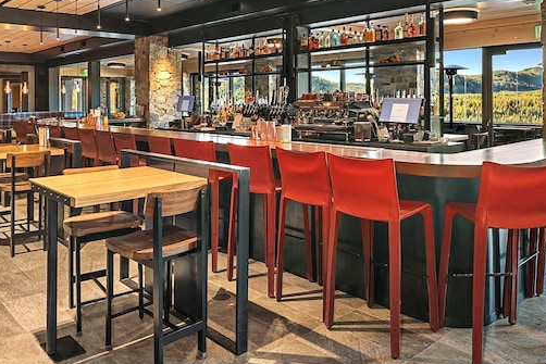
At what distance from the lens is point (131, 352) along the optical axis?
104 inches

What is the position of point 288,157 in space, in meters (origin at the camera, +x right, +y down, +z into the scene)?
(0.10, -0.16, 3.18)

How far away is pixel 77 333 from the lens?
285 centimetres

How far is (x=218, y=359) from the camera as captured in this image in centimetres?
261

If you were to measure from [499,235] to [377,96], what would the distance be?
5.20m

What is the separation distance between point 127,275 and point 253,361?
148 centimetres

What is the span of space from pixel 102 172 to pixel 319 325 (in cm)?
158

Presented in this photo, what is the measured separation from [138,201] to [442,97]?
4269 millimetres

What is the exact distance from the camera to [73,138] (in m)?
6.59

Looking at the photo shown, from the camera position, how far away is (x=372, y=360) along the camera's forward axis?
2.62m

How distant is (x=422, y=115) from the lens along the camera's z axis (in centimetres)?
660

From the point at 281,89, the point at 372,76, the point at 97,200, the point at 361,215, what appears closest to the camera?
the point at 97,200

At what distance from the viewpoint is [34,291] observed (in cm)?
348

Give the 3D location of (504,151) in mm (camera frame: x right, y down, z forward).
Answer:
(1510, -201, 3354)

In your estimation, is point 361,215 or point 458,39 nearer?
point 361,215

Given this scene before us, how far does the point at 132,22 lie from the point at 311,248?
25.8 ft

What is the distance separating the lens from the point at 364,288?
340 cm

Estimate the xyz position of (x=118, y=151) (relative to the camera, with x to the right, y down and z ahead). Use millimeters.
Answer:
(-1665, -327, 5374)

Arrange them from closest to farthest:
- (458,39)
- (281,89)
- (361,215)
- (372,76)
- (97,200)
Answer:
(97,200) < (361,215) < (281,89) < (372,76) < (458,39)

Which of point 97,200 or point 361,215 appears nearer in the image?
point 97,200

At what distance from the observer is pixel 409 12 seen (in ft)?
22.8

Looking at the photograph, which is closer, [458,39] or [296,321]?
[296,321]

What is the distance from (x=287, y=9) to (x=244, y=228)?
5.77 metres
